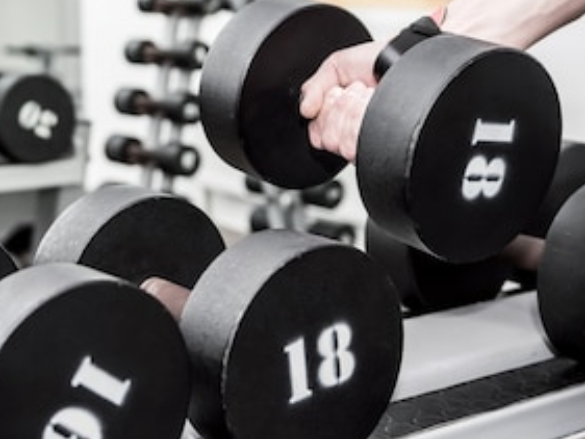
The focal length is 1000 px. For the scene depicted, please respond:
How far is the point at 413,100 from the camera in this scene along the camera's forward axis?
0.80 m

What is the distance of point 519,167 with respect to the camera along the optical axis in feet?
2.86

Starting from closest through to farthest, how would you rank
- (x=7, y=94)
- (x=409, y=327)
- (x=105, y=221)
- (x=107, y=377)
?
(x=107, y=377) → (x=105, y=221) → (x=409, y=327) → (x=7, y=94)

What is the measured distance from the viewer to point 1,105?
2.28 meters

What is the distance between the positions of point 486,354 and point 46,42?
2.97 meters

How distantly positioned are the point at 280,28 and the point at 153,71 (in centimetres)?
282

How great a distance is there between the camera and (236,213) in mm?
3324

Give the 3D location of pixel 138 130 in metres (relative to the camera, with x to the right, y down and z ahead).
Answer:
(-0.57, -0.33, 3.64)

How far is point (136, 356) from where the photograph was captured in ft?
2.31

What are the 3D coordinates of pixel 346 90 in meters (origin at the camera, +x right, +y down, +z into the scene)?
(0.05, -0.13, 0.98)

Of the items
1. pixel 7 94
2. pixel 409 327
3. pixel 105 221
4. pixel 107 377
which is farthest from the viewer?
pixel 7 94

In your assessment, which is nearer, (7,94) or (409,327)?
(409,327)

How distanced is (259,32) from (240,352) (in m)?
0.35

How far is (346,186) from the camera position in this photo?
9.30 feet

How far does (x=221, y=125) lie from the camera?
3.20ft

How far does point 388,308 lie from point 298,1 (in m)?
0.32

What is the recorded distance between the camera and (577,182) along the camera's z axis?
1.25 meters

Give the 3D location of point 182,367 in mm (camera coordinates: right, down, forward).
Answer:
(-81, 108, 738)

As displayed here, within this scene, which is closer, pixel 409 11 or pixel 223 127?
pixel 223 127

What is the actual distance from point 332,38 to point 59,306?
0.47 metres

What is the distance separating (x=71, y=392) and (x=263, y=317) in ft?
0.52

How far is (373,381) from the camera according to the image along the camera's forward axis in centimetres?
84

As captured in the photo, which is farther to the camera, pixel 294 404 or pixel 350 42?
pixel 350 42
